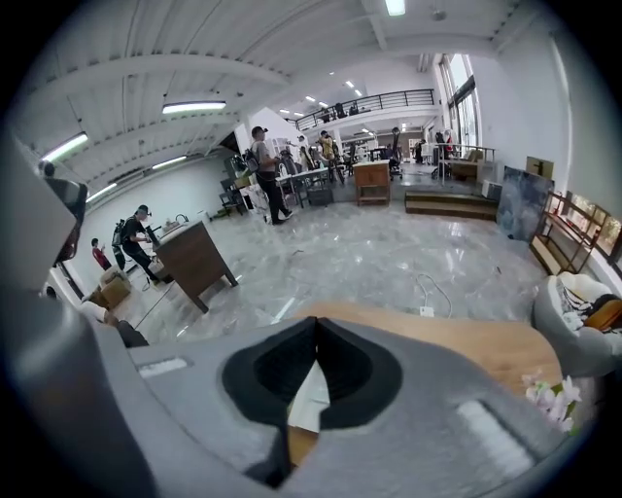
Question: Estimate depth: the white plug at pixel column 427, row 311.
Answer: 79.1 centimeters.

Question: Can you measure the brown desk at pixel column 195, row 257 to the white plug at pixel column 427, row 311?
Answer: 187.1 centimeters.

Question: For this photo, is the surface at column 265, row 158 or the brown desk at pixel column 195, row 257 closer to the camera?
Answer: The brown desk at pixel column 195, row 257.

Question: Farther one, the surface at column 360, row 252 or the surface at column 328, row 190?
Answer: The surface at column 328, row 190.

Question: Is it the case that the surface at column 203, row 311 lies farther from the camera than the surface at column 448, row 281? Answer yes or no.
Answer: Yes.

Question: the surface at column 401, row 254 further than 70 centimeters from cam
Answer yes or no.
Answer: Yes.

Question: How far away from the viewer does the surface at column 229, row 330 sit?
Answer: 101.2 centimeters.

